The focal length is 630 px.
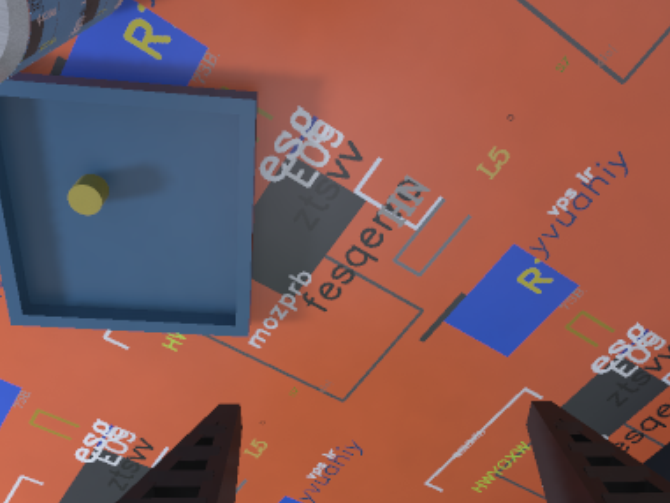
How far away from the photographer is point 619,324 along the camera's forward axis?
410 millimetres

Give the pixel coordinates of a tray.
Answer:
[150, 215]

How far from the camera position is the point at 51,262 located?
36.7 cm

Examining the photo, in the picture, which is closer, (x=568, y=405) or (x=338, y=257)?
(x=338, y=257)

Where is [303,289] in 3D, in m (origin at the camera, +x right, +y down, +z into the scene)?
(-0.019, 0.023, 0.387)

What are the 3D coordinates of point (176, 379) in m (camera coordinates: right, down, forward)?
(-0.105, 0.085, 0.417)

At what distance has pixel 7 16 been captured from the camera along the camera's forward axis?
180 millimetres

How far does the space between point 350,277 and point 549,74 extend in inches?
6.18

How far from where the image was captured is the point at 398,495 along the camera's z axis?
18.98 inches

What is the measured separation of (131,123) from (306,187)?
0.098 meters

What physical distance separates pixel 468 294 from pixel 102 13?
10.02 inches

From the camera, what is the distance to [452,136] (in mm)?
343

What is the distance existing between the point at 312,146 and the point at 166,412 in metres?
0.216

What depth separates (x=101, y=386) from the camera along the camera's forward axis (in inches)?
16.43

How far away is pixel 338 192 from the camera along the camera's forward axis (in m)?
0.357

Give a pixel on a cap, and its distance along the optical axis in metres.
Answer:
[88,194], 0.331 metres

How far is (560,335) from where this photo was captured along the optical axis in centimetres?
41.3
